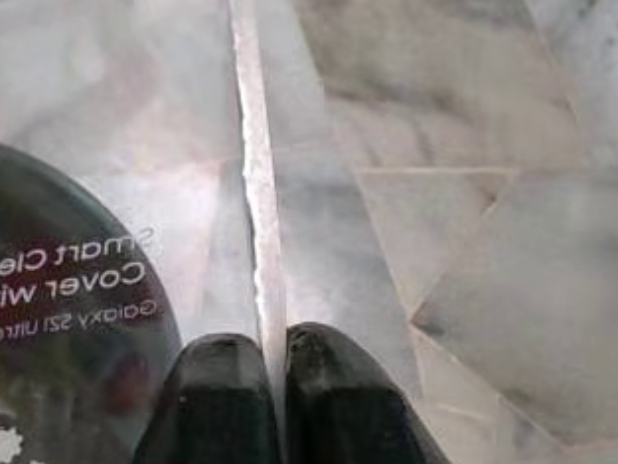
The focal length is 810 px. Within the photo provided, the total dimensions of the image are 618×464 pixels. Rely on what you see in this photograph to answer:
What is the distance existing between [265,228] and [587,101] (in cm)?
99.2

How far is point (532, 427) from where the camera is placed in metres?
0.838

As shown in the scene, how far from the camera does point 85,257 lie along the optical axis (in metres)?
0.128

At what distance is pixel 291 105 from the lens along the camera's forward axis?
87.0 centimetres

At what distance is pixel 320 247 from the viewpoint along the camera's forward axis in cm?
82.3

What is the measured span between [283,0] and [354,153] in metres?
0.191

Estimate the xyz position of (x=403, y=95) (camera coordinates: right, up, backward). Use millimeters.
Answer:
(102, 150, -929)

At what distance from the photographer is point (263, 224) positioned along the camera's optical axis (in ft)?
0.334

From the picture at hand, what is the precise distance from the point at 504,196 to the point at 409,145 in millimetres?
122

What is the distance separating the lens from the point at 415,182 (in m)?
0.894

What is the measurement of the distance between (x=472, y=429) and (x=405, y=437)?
30.75 inches

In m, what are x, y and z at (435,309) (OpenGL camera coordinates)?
(0.128, -0.081, -0.847)

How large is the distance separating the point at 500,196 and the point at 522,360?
185 millimetres

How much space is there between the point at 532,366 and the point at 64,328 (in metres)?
0.799

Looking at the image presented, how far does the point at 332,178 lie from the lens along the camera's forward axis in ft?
2.813

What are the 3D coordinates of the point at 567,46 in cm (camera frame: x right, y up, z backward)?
(31.0, 22.3, -104.4)

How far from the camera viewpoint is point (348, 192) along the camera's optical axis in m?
0.859

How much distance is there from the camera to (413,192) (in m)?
0.889
